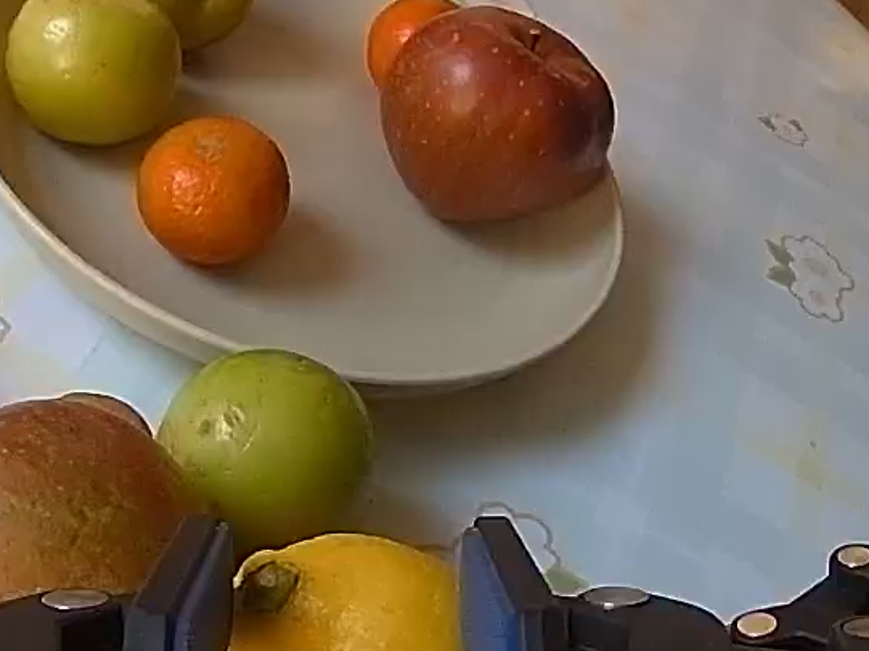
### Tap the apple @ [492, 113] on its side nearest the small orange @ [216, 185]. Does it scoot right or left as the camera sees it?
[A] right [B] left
A

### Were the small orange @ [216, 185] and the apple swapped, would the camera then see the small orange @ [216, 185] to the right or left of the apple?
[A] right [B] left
A

